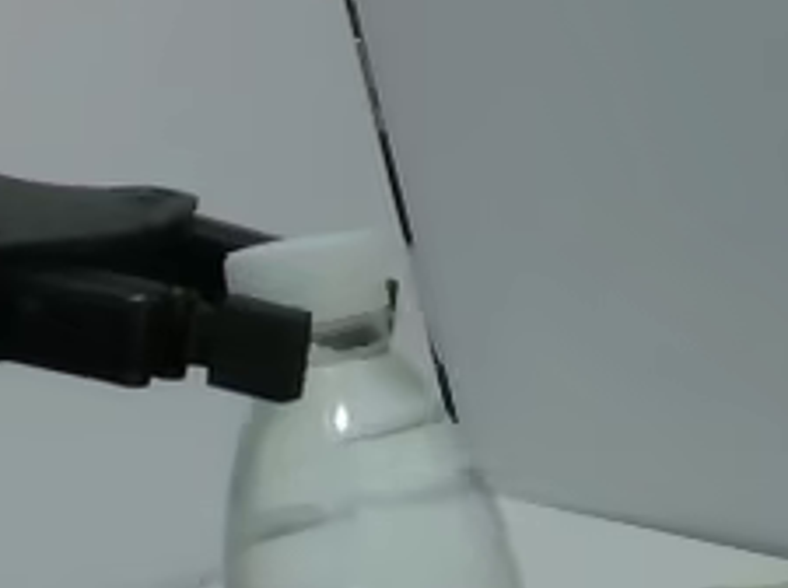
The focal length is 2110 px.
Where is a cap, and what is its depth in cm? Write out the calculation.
Location: (337, 278)
Endpoints: (234, 290), (397, 271)
Size in the image = √((397 − 234)² + (290 − 271)²) = 164 px
Physical size ≈ 3.6 cm
Depth = focal length × physical size / size in the image = 2110 × 3.6 / 164 = 46.3 cm
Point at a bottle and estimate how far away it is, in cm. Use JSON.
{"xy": [369, 558], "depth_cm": 45.2}
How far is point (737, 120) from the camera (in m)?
0.781
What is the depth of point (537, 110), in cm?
88.8
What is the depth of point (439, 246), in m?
0.989
